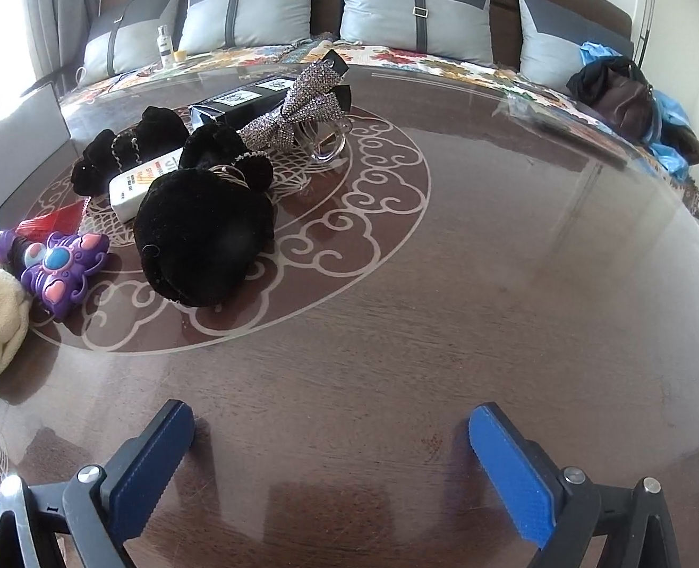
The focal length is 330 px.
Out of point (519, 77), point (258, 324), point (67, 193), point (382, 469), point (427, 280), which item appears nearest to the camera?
point (382, 469)

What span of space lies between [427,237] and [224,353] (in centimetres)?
11.9

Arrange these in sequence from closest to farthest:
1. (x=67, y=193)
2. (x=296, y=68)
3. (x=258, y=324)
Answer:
(x=258, y=324)
(x=67, y=193)
(x=296, y=68)

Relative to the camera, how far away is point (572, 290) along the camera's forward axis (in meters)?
0.16

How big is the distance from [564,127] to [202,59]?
1.11m

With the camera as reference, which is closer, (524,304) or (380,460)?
(380,460)

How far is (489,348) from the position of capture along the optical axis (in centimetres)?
13.2

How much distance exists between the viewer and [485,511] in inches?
3.48

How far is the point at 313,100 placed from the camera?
17.6 cm

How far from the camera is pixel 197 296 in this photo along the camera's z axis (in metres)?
0.13

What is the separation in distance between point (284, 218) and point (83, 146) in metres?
0.34

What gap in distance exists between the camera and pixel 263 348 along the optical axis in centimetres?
12.7

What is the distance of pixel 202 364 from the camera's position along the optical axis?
12.1 cm

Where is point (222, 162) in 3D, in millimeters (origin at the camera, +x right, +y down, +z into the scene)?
(-63, -62, 149)

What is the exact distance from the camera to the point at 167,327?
5.13 inches

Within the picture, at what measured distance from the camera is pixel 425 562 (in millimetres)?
77

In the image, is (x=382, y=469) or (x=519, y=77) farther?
(x=519, y=77)

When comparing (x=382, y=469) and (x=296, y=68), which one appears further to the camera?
(x=296, y=68)

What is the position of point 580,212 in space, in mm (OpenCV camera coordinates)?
(189, -62, 214)

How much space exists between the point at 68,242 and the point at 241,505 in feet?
0.56

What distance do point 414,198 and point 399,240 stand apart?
1.68 inches

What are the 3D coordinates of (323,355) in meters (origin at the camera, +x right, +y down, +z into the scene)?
(-0.010, 0.028, 0.127)

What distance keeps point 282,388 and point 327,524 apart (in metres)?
0.05
